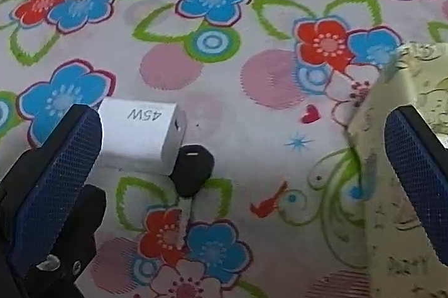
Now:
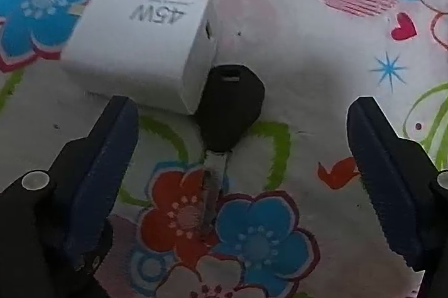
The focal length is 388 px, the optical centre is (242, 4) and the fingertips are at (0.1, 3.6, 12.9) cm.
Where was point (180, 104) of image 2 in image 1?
[161, 169]
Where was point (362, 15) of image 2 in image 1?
[281, 108]
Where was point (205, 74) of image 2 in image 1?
[176, 152]
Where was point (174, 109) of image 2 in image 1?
[157, 172]
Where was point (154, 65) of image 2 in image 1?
[143, 147]
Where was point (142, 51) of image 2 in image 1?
[135, 139]
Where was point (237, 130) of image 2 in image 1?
[198, 184]
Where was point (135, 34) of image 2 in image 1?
[129, 128]
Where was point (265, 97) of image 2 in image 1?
[214, 164]
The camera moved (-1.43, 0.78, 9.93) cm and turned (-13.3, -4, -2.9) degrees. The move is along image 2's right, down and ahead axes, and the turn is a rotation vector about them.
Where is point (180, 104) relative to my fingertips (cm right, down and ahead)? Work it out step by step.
In image 1: (161, 169)
Lens distortion: too large to triangulate
Depth by eye ≈ 14.2 cm
Right of the camera = (x - centre x) × depth / focal length = (180 - 242) × 14.2 / 388 = -2.3 cm
Down from the camera = (y - centre y) × depth / focal length = (104 - 4) × 14.2 / 388 = 3.7 cm
From the fingertips = (right, down, depth) - fingertips = (-2.3, 3.7, 14.2) - (0.1, 3.6, 12.9) = (-2.4, 0.1, 1.3) cm
Between the fingers? maybe
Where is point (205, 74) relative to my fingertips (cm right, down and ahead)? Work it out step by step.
In image 1: (176, 152)
Lens distortion: too large to triangulate
Depth by eye ≈ 15.9 cm
Right of the camera = (x - centre x) × depth / focal length = (205 - 242) × 15.9 / 388 = -1.5 cm
Down from the camera = (y - centre y) × depth / focal length = (74 - 4) × 15.9 / 388 = 2.9 cm
From the fingertips = (right, down, depth) - fingertips = (-1.5, 2.9, 15.9) - (0.1, 3.6, 12.9) = (-1.6, -0.7, 3.0) cm
Between the fingers? no
